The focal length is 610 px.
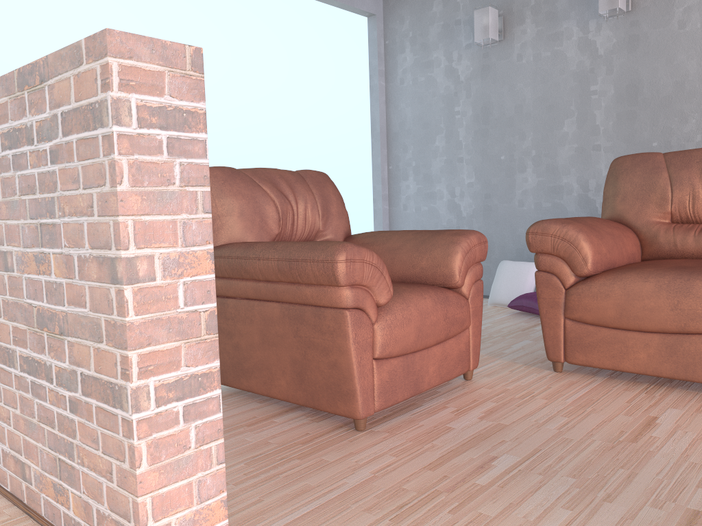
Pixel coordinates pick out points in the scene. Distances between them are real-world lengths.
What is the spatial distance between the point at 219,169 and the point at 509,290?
248 centimetres

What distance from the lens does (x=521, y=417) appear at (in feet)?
6.80

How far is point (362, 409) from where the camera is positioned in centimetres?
195

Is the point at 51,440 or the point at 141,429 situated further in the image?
the point at 51,440

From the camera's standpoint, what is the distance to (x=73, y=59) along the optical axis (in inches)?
45.2

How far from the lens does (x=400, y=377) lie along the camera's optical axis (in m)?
2.10

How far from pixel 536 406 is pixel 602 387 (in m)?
0.37

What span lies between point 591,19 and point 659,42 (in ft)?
1.56

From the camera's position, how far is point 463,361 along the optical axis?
2422 millimetres

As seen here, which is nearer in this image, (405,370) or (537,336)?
(405,370)

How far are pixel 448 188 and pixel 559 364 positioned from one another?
2.51m

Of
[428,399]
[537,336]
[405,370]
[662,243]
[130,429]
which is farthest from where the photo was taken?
[537,336]

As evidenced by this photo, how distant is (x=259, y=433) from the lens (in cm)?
200

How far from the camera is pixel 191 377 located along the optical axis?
1.21 m

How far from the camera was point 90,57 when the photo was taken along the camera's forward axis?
110 centimetres

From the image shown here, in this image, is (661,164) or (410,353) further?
(661,164)

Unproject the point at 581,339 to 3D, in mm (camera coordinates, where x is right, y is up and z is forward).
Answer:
(943, -313, 2493)

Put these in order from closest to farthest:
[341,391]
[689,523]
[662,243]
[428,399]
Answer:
[689,523], [341,391], [428,399], [662,243]

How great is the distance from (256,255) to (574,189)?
2871 mm

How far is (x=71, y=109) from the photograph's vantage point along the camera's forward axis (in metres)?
1.17

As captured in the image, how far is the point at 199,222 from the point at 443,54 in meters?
4.03

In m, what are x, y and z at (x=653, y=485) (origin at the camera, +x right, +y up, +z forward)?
(0.77, -0.57, 1.55)

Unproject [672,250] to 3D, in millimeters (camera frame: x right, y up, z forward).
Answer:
(1468, 58, 2772)
